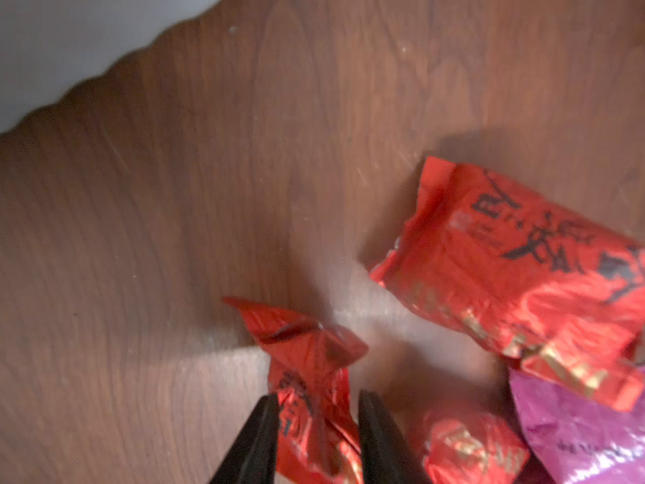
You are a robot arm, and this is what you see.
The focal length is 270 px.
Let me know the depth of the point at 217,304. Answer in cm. around 11 cm
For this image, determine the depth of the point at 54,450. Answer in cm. around 12 cm
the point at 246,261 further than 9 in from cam nope
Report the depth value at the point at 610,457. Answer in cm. around 11 cm
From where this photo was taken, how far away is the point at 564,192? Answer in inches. around 5 in
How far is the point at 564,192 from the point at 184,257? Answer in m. around 0.17 m
